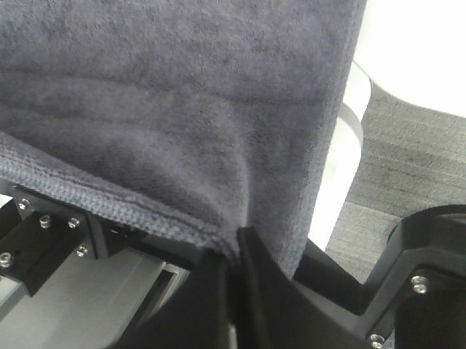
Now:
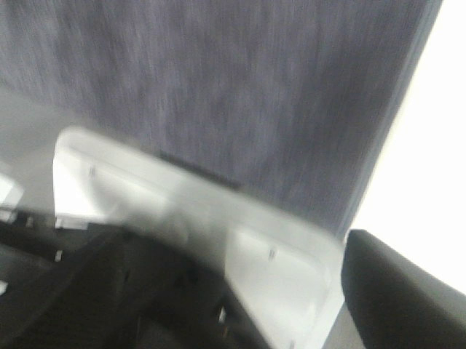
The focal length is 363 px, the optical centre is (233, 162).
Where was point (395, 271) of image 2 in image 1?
on the gripper
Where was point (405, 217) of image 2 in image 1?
[398, 20]
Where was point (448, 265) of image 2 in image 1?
[449, 72]
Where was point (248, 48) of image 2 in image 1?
out of view
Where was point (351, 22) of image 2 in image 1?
out of view
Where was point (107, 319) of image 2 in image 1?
on the gripper
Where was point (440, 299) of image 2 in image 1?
on the gripper
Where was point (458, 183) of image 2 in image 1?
out of view
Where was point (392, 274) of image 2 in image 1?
on the gripper
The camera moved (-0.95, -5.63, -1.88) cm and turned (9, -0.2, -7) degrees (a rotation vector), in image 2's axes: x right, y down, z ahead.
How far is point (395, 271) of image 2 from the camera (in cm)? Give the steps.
In image 1: it moves with the camera, so can't triangulate
Depth ≈ 9.0 cm
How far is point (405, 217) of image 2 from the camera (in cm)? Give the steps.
In image 1: (398, 20)
Lens distortion: small
Without the rotation = (398, 20) rotated by (-9, 0.2, 7) degrees = (405, 102)
Parallax in y = 102 − 217 = -115 px
Pixels from centre = 102 − 162 = -60 px
Depth = (focal length × move down − pixels from centre × move ahead) ÷ parallax = (363 × (-5.63) − (-60) × (-1.88)) ÷ (-115) = (-2043.69 − 112.8) ÷ (-115) = -2156.49 ÷ (-115) = 18.8 cm
